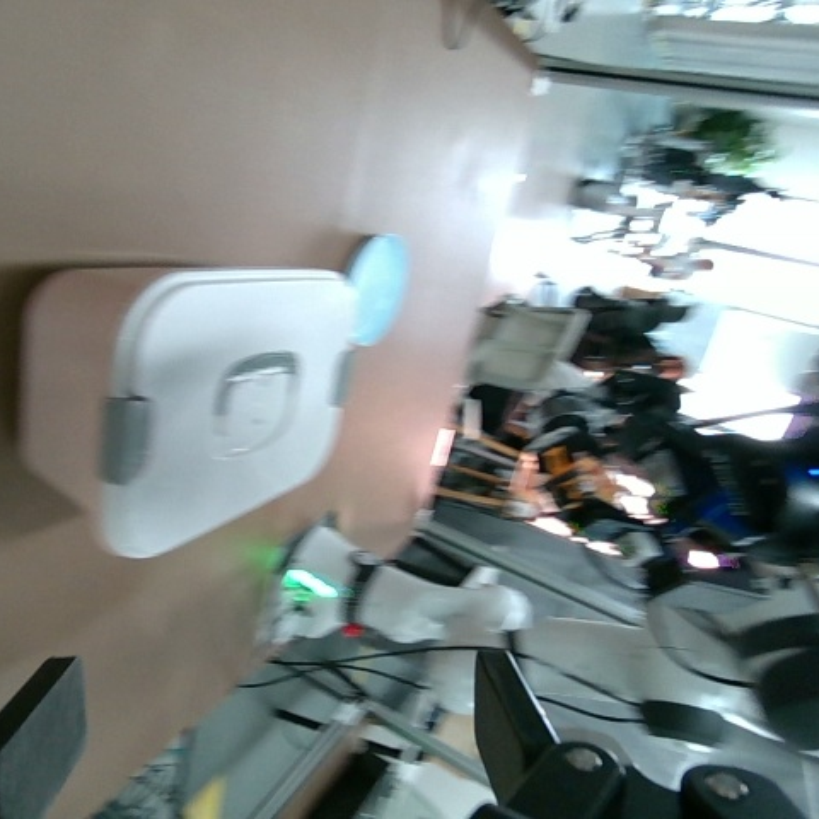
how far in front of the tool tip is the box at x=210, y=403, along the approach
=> I'd say 381 mm.
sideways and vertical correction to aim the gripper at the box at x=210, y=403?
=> Move the gripper 85 mm left and 40 mm up.
